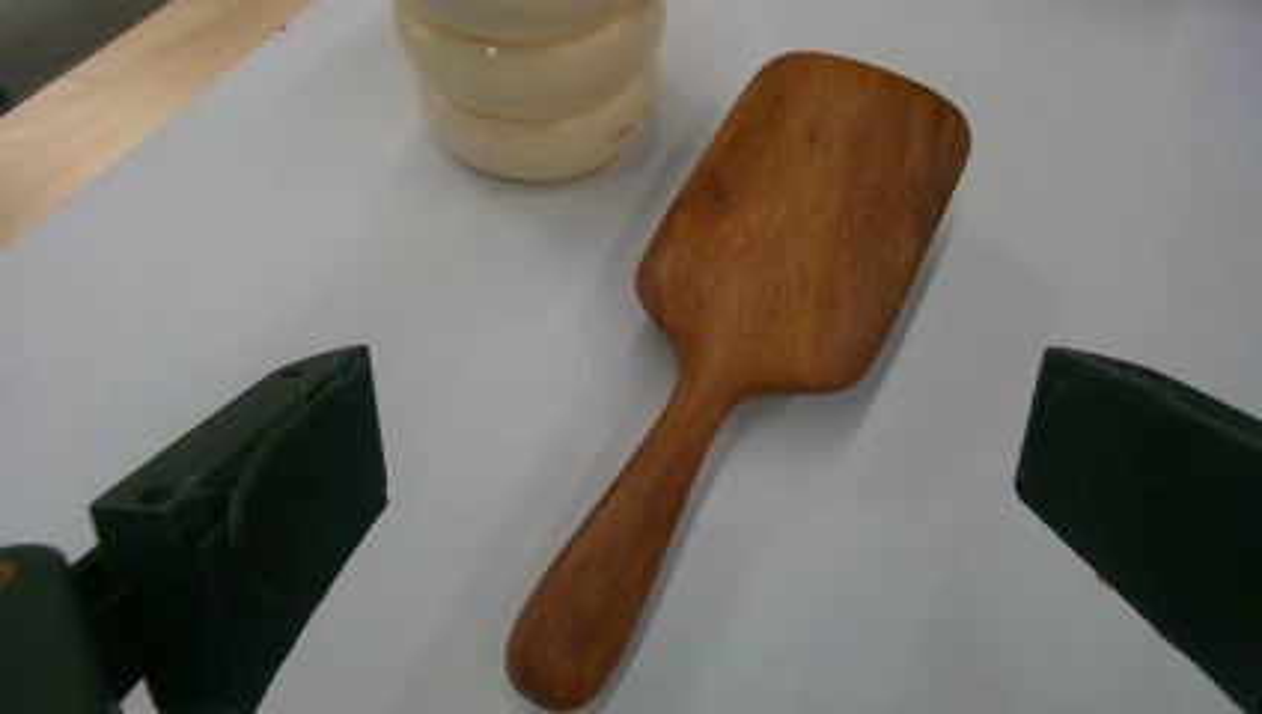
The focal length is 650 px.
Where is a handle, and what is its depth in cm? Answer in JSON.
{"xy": [581, 611], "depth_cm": 17.6}
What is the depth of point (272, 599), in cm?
6.7
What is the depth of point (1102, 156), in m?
0.285
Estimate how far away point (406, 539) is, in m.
0.204
